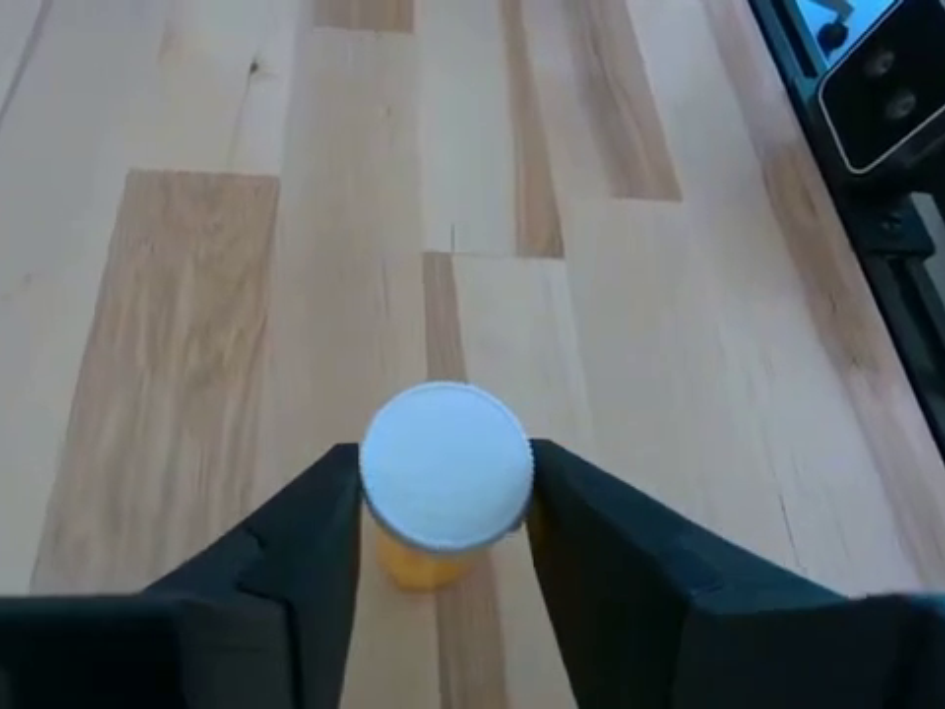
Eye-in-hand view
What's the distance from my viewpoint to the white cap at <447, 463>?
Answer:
Maybe 9.5 centimeters.
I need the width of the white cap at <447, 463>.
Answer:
Somewhere near 2.5 centimeters.
